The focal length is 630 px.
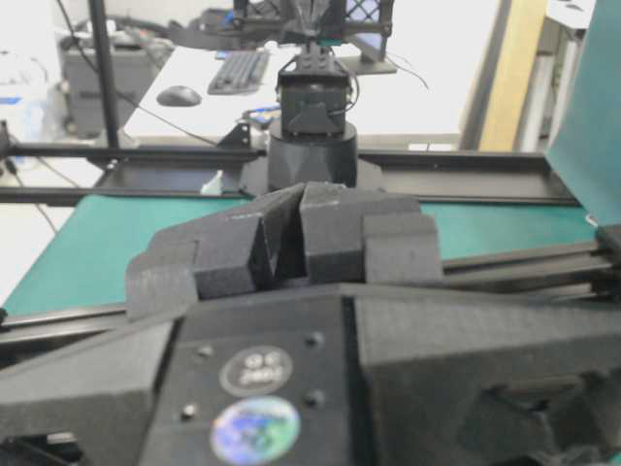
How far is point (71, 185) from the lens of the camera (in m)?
0.856

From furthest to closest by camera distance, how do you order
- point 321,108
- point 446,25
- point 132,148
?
1. point 446,25
2. point 132,148
3. point 321,108

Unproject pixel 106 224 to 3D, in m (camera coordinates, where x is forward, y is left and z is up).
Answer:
(0.738, 0.234, 0.020)

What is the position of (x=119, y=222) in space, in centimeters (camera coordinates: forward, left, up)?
(74.3, 22.0, 2.3)

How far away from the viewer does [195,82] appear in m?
1.231

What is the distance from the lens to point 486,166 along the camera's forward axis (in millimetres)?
902

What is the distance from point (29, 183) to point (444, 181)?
563 millimetres

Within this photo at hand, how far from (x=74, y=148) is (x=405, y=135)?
1.688 ft

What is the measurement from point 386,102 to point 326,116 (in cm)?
52.9

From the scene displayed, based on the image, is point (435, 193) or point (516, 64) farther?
point (516, 64)

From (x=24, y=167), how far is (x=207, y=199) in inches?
11.67

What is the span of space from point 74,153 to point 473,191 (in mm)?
561

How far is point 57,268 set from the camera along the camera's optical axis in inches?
25.99

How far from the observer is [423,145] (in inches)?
41.23

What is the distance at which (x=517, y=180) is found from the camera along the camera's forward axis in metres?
0.869

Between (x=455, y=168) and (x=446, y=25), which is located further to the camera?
(x=446, y=25)

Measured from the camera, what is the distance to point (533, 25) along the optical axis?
49.88 inches

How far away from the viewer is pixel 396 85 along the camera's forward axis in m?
1.256

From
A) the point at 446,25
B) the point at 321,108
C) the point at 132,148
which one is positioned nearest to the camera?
the point at 321,108

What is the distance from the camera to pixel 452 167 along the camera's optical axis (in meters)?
0.899

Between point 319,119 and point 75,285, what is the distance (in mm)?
304

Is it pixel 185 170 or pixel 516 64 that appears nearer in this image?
pixel 185 170

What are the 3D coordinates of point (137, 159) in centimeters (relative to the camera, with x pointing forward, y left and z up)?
(89.8, 24.1, 11.7)
